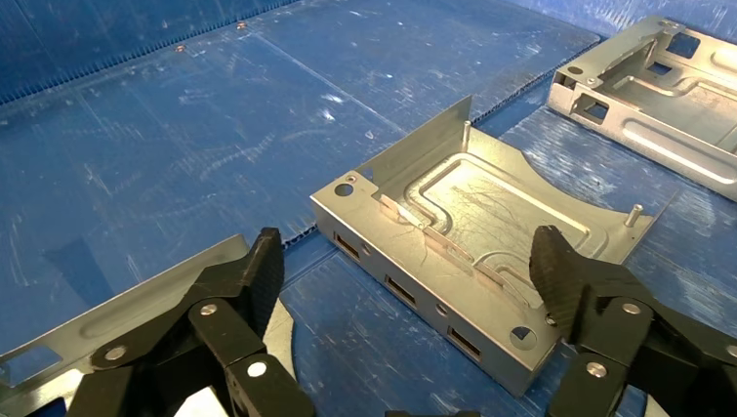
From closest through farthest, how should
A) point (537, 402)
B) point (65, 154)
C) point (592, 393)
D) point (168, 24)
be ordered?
point (592, 393), point (537, 402), point (65, 154), point (168, 24)

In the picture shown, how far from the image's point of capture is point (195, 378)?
0.344ft

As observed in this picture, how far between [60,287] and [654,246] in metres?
0.261

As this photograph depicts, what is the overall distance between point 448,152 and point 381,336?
0.111 m

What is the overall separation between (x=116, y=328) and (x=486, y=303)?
0.137 metres

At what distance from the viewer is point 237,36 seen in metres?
0.344

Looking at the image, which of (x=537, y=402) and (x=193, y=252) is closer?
(x=537, y=402)

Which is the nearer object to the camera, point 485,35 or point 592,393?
point 592,393

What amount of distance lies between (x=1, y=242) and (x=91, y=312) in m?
0.095

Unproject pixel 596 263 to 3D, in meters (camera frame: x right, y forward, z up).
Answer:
(0.071, 0.128, -0.017)

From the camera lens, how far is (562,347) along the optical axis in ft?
0.489

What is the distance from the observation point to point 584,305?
0.120 metres

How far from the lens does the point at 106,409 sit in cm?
7.8

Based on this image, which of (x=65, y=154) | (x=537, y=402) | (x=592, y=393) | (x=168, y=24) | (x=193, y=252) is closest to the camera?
(x=592, y=393)

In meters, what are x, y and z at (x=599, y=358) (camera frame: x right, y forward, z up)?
(0.048, 0.085, -0.031)

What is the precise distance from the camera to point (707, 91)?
0.854 feet

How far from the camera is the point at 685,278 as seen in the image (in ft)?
0.560

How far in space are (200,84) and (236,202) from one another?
0.412ft

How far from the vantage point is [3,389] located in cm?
13.9

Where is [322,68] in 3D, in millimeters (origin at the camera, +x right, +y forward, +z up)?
(-32, 304, 98)

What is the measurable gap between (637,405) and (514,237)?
0.258ft

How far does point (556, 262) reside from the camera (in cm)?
13.8

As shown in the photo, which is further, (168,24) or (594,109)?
(168,24)
